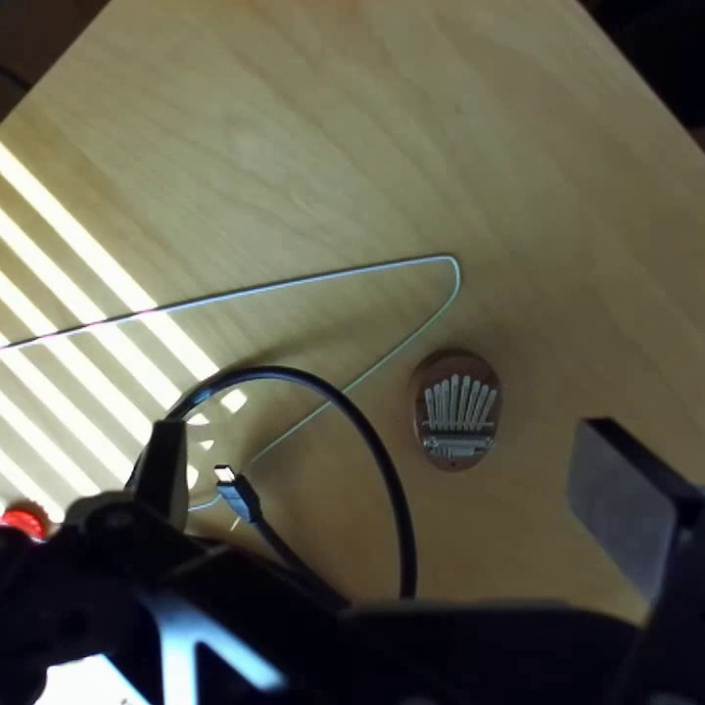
What width must the gripper clear to close on the small thumb piano? Tell me briefly. Answer n/a if you can't see it.
Best guess: 4.9 centimetres.

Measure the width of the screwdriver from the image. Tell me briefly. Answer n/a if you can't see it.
n/a

